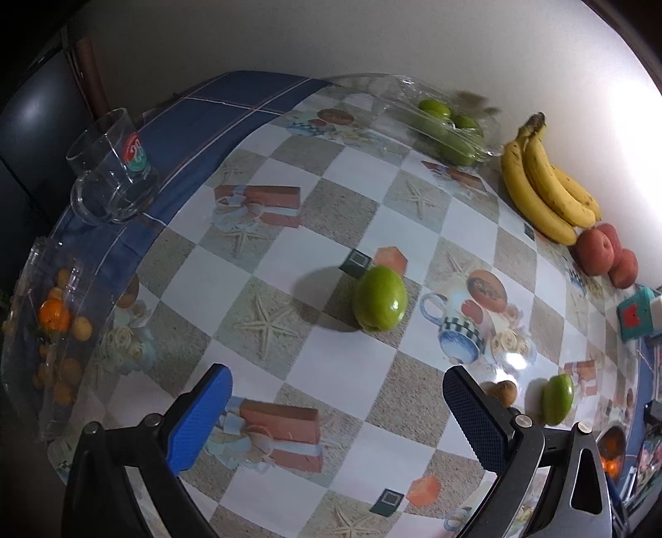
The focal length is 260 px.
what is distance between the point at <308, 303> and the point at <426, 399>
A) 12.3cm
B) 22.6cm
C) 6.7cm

A) 12.3cm

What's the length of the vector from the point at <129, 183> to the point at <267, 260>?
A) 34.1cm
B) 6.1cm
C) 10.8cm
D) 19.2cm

D) 19.2cm

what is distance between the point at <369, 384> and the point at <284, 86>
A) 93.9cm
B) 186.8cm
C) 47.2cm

C) 47.2cm

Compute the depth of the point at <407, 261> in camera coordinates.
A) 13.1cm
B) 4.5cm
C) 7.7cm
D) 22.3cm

D) 22.3cm

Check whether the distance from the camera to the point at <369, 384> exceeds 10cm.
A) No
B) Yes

B) Yes

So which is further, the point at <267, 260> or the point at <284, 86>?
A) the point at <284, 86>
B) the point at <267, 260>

A) the point at <284, 86>

